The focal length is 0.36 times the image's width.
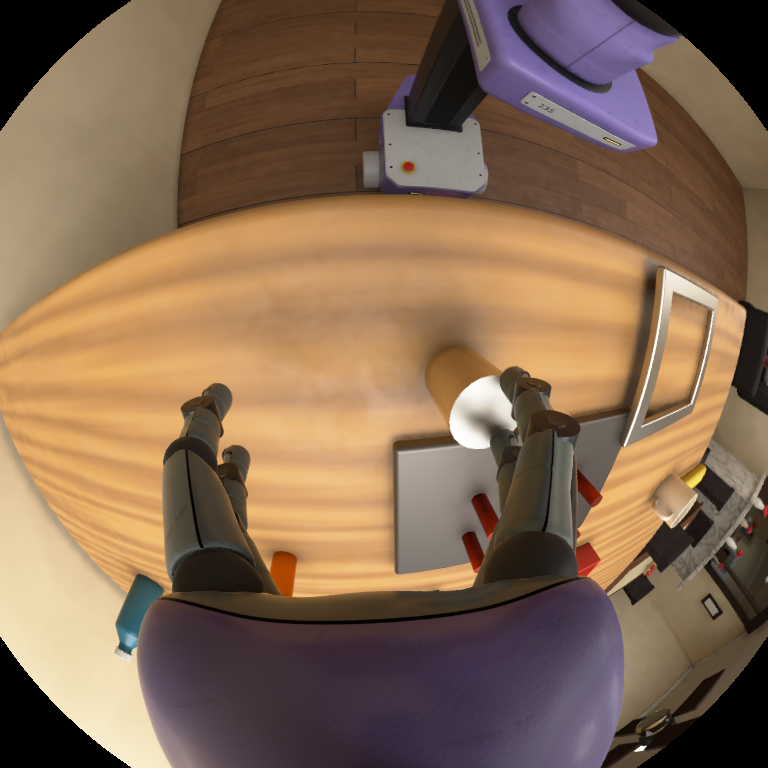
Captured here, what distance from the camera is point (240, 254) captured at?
0.15 m

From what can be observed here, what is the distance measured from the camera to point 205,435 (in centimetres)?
7.9

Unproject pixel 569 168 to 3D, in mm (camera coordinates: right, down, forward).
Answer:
(917, -1066, 851)

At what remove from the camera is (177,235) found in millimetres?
138

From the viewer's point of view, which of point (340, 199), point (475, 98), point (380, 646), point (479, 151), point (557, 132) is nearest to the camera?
point (380, 646)

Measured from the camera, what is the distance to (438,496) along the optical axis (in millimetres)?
226

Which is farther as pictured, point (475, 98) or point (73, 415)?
point (475, 98)

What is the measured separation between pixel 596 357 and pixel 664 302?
100mm

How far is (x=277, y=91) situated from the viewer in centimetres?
63.7

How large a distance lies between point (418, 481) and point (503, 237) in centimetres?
19.7

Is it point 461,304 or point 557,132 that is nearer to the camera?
point 461,304

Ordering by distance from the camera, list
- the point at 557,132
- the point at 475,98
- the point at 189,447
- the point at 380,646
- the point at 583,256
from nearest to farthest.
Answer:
the point at 380,646 → the point at 189,447 → the point at 583,256 → the point at 475,98 → the point at 557,132

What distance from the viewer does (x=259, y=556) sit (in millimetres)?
78

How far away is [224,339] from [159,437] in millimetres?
129

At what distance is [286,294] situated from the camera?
0.17 metres

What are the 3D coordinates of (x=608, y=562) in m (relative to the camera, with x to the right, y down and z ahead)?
(0.609, 0.484, 0.461)

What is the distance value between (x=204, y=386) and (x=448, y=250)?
20.2cm

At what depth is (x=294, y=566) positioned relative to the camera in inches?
10.16

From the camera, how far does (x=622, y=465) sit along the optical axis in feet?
0.91

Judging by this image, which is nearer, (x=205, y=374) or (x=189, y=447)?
(x=189, y=447)

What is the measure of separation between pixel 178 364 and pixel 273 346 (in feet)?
0.28

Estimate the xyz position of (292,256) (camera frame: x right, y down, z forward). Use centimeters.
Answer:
(-5.8, -8.1, 15.6)

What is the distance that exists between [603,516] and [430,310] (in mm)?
464
